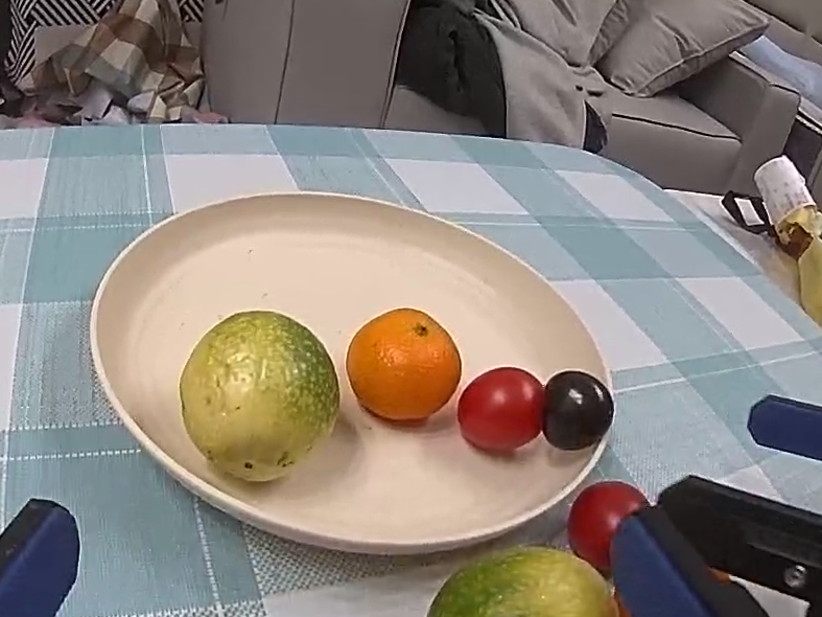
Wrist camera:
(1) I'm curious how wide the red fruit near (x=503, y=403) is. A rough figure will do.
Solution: about 0.03 m
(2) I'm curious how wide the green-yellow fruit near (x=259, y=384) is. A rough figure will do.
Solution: about 0.05 m
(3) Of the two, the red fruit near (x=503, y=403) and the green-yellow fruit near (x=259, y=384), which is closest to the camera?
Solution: the green-yellow fruit
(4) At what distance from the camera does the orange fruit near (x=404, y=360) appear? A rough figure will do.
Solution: about 0.21 m
